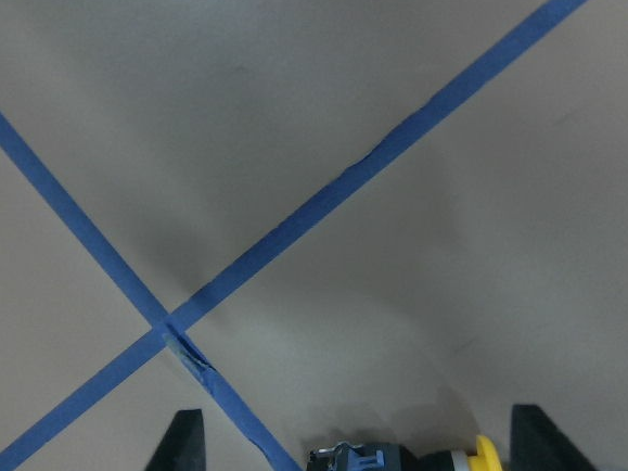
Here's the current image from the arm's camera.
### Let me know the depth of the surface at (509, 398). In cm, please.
Looking through the camera, the surface at (509, 398) is about 22 centimetres away.

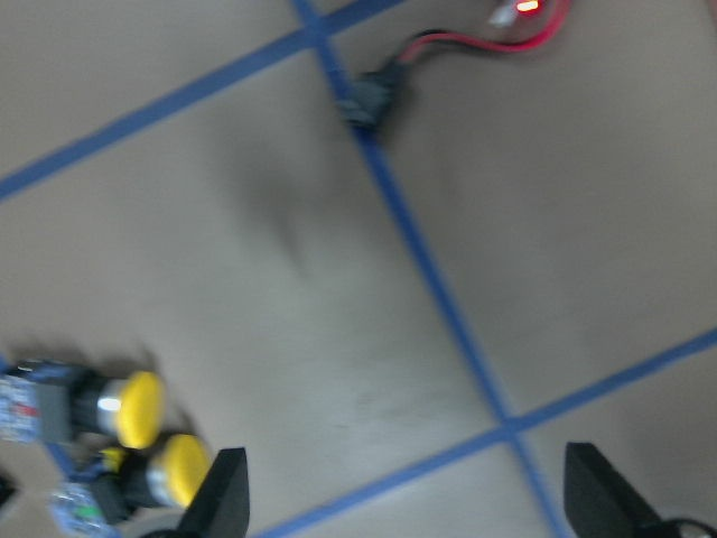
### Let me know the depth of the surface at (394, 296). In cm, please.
Looking through the camera, the surface at (394, 296) is about 29 centimetres away.

